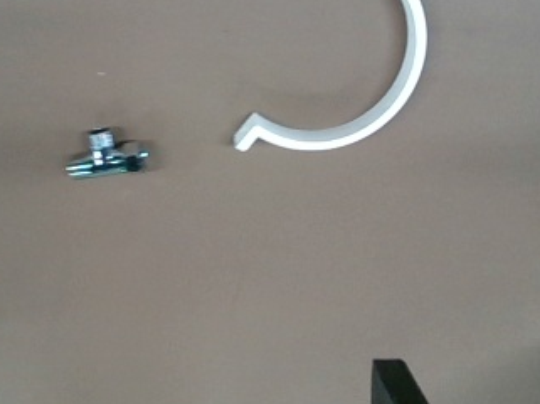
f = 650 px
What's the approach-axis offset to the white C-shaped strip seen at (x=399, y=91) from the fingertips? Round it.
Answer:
34 cm
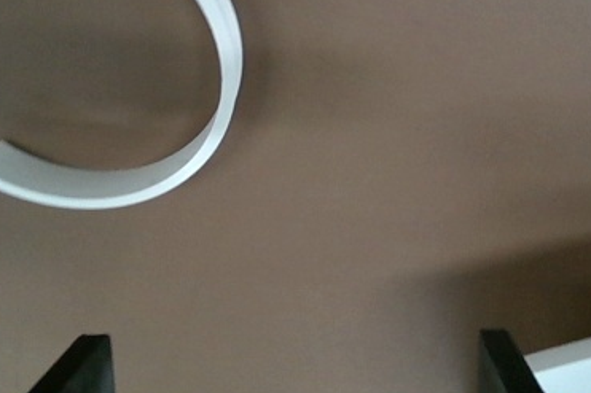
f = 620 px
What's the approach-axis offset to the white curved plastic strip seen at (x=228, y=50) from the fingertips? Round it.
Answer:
13 cm
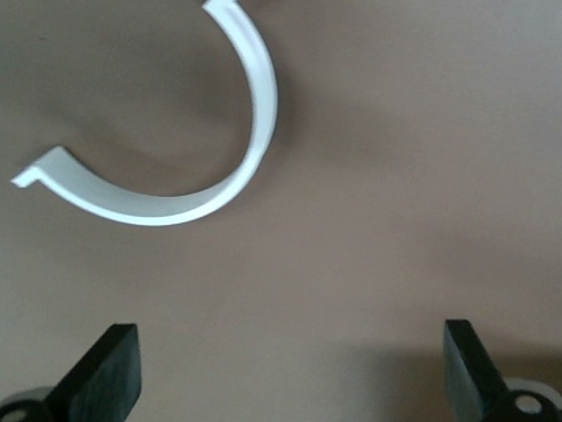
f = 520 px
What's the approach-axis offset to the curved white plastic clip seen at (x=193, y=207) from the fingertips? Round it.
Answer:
16 cm
